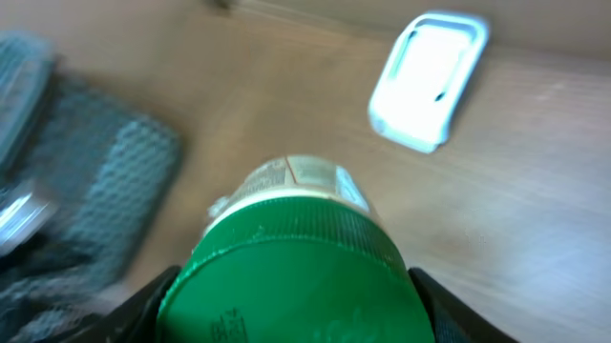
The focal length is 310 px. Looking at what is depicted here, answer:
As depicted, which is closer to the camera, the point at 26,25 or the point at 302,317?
the point at 302,317

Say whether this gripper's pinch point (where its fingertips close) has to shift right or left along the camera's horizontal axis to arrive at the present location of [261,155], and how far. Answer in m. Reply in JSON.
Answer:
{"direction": "left", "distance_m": 0.072}

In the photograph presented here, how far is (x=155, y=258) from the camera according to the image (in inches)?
23.54

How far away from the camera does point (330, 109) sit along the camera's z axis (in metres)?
0.49

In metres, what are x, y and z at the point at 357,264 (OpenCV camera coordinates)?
(0.011, 0.020, 0.065)

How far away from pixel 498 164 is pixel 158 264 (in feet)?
1.91

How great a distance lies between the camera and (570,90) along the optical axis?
33.8 cm

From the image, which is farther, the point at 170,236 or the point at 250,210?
the point at 170,236

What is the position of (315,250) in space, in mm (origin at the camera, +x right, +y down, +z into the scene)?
(3, 17, 65)

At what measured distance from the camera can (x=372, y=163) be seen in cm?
42.9

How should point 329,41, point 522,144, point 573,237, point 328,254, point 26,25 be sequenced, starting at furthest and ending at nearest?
point 26,25 > point 329,41 > point 522,144 > point 573,237 > point 328,254

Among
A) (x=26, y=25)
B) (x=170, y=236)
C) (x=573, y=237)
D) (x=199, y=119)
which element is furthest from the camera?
(x=26, y=25)

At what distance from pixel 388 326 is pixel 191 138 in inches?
25.17

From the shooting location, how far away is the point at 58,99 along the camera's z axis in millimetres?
417

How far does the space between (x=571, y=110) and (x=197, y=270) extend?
1.381 ft

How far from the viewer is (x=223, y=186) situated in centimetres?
55.9

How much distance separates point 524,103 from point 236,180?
0.43 m

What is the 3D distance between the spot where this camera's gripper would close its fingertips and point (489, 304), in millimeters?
316

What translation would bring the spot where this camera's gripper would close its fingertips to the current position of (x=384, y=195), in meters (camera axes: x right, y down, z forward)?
(0.107, -0.001, 0.313)

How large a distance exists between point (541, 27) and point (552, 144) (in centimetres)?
12.6

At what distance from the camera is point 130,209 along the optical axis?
0.56 m

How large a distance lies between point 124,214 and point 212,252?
0.58 metres

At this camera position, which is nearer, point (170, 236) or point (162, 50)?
point (170, 236)

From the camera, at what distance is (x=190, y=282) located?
6.6 centimetres

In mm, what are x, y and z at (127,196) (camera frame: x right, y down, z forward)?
(-312, 47, 548)

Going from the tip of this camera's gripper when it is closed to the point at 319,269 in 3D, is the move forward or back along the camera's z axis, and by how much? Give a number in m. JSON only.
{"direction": "back", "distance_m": 0.030}

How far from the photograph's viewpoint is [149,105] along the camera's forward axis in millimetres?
769
